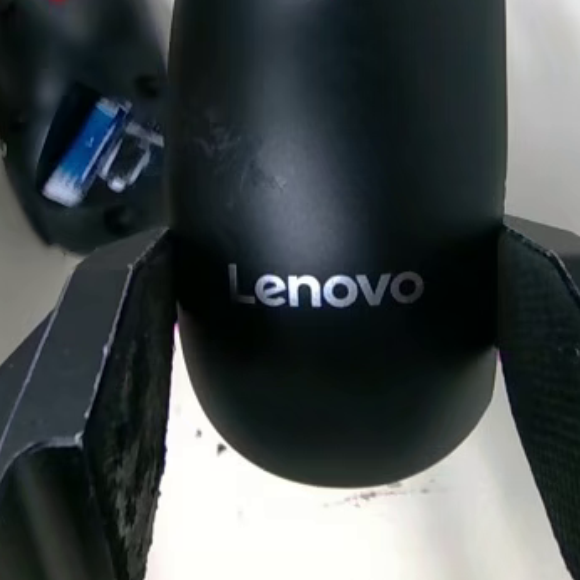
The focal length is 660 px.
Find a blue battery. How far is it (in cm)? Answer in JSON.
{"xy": [74, 173], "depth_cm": 19.3}
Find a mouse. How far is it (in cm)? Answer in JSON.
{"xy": [336, 161], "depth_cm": 8.7}
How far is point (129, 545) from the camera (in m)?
0.067
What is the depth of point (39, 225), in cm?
20.1
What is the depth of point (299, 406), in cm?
8.8
